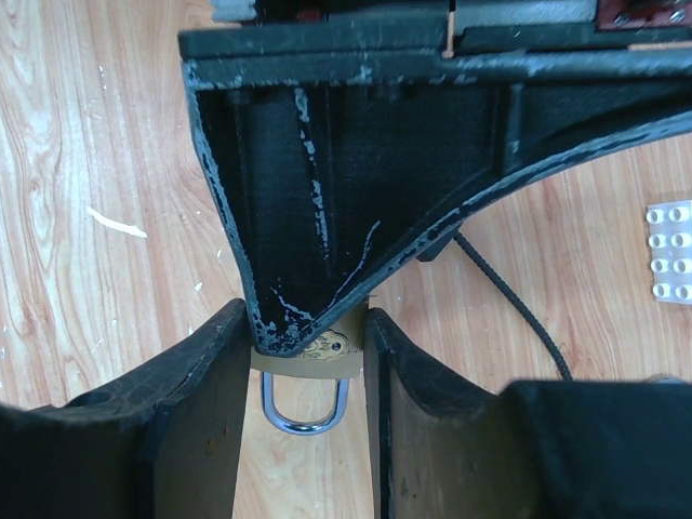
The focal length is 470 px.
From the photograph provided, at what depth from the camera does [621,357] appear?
1.016ft

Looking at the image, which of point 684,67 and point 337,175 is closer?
point 684,67

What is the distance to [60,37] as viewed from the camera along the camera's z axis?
23.5 cm

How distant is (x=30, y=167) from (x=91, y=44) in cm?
7.2

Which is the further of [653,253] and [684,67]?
[653,253]

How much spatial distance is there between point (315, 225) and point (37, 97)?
21.3 cm

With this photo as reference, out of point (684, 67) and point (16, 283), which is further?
point (16, 283)

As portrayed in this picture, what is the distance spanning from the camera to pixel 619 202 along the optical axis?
0.31 meters

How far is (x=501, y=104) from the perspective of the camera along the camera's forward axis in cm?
8.4

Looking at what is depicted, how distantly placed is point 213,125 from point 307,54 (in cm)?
2.6

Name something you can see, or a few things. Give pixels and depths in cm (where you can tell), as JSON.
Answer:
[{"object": "shackle", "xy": [303, 413], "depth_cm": 26.4}, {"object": "black cable", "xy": [513, 300]}, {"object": "brass padlock", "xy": [305, 355]}]

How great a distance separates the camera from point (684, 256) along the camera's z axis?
11.42 inches

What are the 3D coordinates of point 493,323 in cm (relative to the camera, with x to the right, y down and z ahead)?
(9.0, 4.0, 28.9)

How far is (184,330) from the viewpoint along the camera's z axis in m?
0.25

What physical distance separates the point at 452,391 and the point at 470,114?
5.0cm

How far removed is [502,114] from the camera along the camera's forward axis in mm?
84

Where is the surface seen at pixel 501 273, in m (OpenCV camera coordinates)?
(0.095, 0.008, 0.290)

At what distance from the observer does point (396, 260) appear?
108 mm
